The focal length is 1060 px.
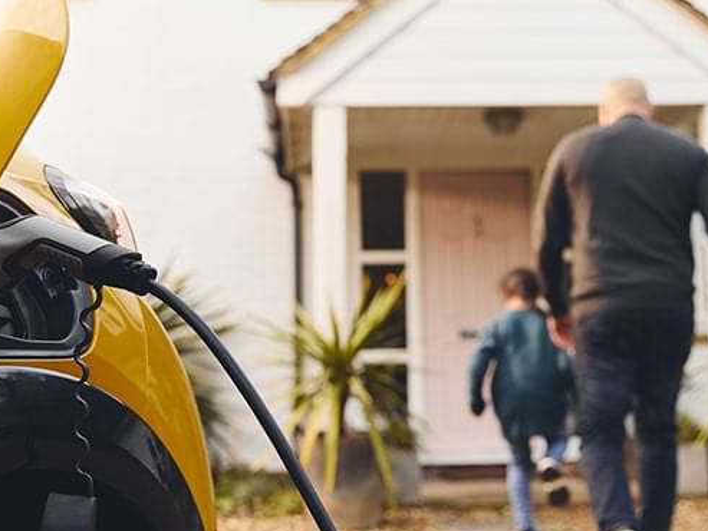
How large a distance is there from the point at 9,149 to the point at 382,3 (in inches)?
221

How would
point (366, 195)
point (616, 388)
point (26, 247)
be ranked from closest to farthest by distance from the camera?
point (26, 247), point (616, 388), point (366, 195)

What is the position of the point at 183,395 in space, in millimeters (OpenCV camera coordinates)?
(-242, 184, 1505)

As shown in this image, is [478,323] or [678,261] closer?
[678,261]

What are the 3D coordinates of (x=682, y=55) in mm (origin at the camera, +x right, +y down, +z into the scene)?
(2062, -1319, 6547)

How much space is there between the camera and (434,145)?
325 inches

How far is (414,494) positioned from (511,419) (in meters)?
1.55

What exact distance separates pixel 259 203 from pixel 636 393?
199 inches

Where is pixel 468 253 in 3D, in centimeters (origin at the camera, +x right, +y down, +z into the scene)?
(91, -10, 831)

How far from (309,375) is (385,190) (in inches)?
104

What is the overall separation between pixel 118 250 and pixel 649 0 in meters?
5.93

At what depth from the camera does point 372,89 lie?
6.54 m

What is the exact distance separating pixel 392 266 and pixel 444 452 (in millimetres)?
1519

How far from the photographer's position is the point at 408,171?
8.33 m

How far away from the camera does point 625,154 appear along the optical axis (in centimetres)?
358

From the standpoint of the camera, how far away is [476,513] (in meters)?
6.33

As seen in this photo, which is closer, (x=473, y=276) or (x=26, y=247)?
(x=26, y=247)

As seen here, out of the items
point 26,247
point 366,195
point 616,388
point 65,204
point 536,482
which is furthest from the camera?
point 366,195

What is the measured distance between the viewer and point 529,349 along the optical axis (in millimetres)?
5331

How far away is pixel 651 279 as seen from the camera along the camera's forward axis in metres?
3.47

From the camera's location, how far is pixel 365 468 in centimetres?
563

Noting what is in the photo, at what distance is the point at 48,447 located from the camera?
1.19 m

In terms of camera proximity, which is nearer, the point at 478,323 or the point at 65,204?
the point at 65,204
